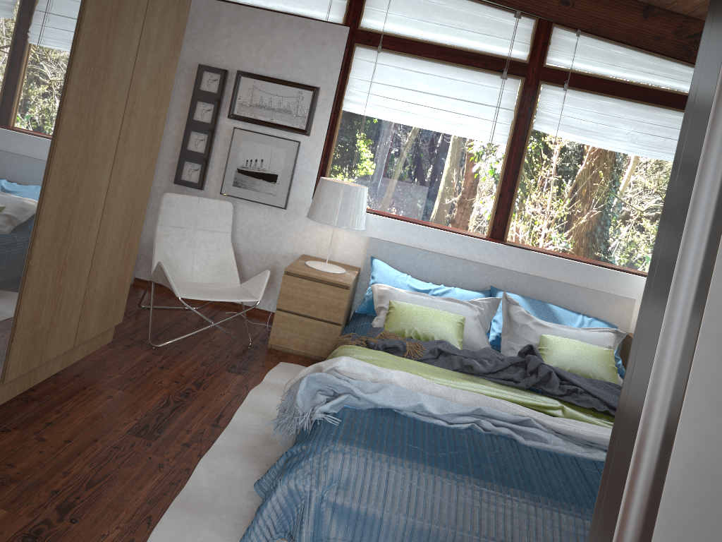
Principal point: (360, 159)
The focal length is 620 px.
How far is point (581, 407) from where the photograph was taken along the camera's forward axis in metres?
2.90

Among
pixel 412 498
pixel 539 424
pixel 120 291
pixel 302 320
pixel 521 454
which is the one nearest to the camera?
pixel 412 498

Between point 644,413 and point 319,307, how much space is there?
3521 millimetres

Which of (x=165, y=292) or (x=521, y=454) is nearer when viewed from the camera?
(x=521, y=454)

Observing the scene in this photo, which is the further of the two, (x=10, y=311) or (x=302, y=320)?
(x=302, y=320)

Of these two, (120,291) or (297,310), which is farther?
(297,310)

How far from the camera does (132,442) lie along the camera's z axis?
8.05 feet

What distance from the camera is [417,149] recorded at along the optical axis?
4536mm

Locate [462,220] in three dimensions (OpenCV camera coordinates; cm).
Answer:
(74, 45, 450)

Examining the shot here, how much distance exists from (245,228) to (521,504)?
288cm

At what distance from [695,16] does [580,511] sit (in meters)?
3.54

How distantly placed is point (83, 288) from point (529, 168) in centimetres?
305

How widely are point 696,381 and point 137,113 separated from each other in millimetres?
2719

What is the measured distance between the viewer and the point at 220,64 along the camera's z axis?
4.54 metres

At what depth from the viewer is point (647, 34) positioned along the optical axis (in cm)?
441

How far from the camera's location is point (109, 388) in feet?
9.40

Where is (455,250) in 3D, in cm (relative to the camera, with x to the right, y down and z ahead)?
(67, 65, 436)

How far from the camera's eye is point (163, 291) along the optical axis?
4.55 meters

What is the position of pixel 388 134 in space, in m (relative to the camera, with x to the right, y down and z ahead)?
(0.21, -0.18, 4.55)

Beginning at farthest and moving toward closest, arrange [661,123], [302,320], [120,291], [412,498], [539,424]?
[661,123], [302,320], [120,291], [539,424], [412,498]

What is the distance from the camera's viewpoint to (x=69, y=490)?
2.08m

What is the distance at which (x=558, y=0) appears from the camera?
14.7 ft

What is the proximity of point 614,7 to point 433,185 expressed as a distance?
1.83 meters
